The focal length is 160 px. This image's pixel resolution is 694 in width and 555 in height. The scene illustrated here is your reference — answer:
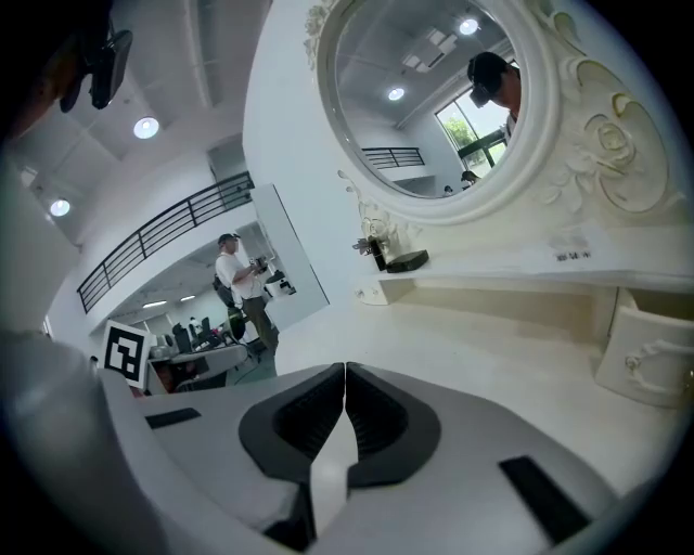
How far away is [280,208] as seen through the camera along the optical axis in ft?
5.00

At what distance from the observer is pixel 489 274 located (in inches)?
6.07

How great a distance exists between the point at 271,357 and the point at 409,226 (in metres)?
2.46

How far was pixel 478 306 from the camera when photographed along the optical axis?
0.763 feet

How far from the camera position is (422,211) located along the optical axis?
0.30m

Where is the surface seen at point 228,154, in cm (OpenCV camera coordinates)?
(-328.9, -350.0, 321.9)

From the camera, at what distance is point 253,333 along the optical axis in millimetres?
2470

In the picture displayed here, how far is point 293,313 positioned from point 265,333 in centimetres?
85.5

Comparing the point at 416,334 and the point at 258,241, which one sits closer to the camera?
the point at 416,334

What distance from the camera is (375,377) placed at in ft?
0.28

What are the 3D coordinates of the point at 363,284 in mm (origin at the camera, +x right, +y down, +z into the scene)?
(46, 11, 444)

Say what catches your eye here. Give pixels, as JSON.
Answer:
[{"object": "scrolled handle", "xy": [632, 362]}]

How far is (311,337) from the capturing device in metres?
0.43

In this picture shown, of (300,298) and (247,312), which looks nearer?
(300,298)

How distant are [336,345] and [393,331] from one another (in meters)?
0.13

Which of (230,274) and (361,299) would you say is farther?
(230,274)

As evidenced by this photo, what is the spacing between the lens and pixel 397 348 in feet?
0.81

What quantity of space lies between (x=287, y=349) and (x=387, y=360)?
306 millimetres
